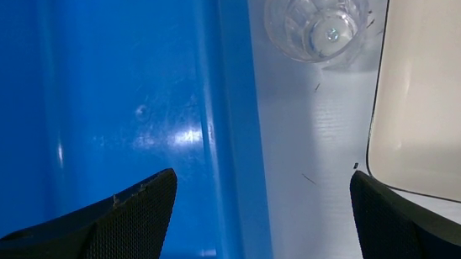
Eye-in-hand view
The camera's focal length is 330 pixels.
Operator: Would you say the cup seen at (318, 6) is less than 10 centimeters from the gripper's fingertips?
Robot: no
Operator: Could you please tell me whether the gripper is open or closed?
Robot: Open, with fingers apart
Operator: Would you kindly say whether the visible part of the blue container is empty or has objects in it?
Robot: The visible part of the blue container looks empty.
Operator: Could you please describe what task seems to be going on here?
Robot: The gripper seems to be getting ready to pick up the clear cup, perhaps to put it in one of the containers.
